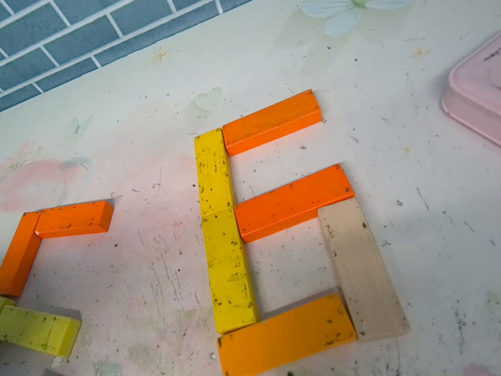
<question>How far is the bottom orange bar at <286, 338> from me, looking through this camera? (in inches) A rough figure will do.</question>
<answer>Around 8 inches.</answer>
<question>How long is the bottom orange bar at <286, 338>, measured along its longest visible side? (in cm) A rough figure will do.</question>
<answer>9 centimetres end to end.</answer>
